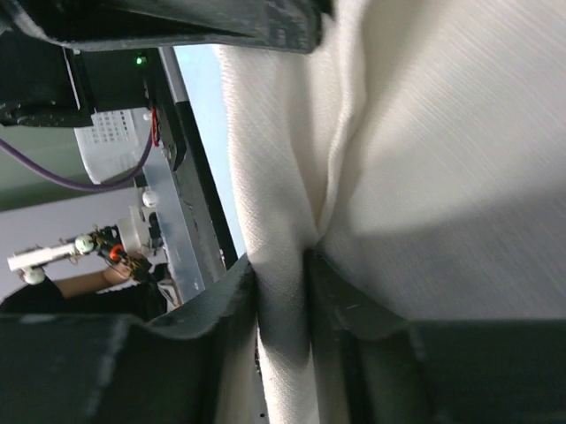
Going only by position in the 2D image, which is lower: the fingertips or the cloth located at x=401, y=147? the fingertips
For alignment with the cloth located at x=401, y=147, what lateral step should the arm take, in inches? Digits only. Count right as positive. 1.4
